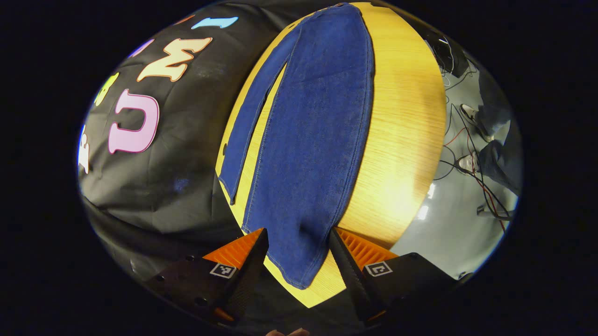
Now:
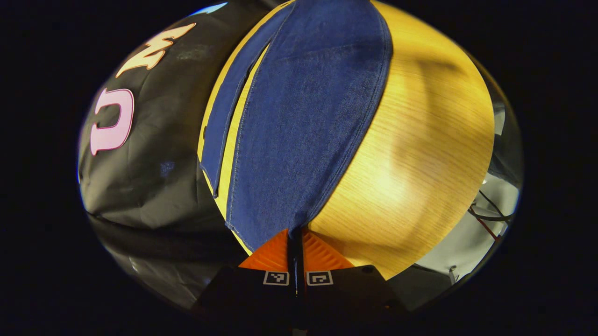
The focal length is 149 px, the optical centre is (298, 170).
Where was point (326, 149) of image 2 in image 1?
[325, 149]
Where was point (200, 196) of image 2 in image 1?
[214, 210]
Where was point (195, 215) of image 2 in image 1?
[207, 226]
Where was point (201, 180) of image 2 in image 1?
[217, 194]
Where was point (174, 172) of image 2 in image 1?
[190, 186]
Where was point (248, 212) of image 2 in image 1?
[262, 212]
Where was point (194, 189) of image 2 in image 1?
[209, 202]
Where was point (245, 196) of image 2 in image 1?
[261, 198]
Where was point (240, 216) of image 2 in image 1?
[257, 217]
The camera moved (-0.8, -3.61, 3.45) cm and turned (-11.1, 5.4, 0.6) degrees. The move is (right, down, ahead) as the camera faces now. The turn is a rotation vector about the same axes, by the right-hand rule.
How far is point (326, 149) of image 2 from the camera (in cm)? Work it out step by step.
In image 1: (325, 149)
Lens distortion: small
Corrected for the turn = (325, 149) rotated by (11.1, -5.4, -0.6) degrees = (311, 119)
Shift in y = 119 − 149 = -30 px
Pixels from centre = 119 − 170 = -51 px
Depth = (focal length × move down − pixels from centre × move ahead) ÷ shift = (149 × (-3.61) − (-51) × 3.45) ÷ (-30) = (-537.89 − (-175.95)) ÷ (-30) = -361.94 ÷ (-30) = 12.1 cm
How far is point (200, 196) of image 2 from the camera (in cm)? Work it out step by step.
In image 1: (214, 210)
Lens distortion: too large to triangulate
Estimated depth ≈ 55.3 cm
